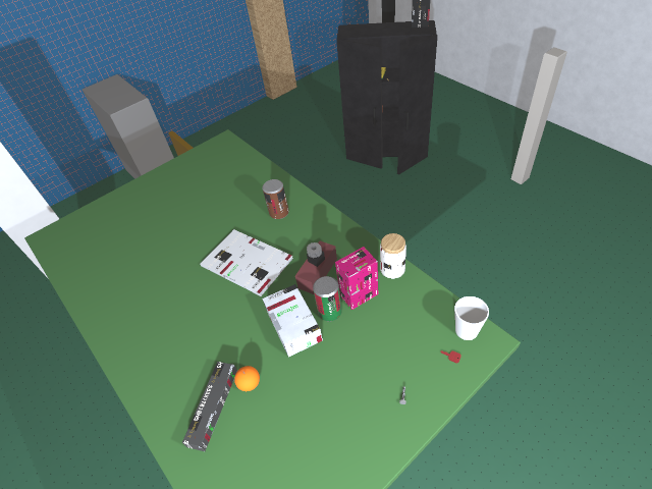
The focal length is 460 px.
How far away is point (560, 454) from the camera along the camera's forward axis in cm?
178.2

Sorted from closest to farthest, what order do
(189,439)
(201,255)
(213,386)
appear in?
(189,439), (213,386), (201,255)

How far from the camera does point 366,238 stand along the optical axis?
4.690 ft

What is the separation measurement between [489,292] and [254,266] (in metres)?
1.40

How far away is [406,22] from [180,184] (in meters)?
1.65

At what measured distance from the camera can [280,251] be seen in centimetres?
141.8

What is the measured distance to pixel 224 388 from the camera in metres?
1.12

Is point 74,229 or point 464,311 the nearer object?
point 464,311

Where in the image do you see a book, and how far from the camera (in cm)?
(247, 262), 140.2 cm

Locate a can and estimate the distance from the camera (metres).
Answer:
(275, 199), 1.452 metres

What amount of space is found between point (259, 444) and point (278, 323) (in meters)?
0.29

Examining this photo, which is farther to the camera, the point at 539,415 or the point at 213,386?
the point at 539,415

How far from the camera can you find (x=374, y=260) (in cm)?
117.9

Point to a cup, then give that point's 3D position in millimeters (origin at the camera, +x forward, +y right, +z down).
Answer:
(470, 314), at (1179, 372, 180)

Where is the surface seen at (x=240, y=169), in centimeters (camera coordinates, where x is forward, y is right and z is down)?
(171.5, -31.4, -27.7)

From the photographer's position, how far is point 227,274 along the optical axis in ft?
4.52

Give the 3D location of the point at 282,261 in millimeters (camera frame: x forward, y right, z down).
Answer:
(1390, -130, 51)

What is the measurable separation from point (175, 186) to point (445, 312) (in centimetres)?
105.3

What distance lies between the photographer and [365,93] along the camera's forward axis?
2.65 meters

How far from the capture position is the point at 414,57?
2.42m

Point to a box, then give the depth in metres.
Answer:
[358,277], 1.176 metres
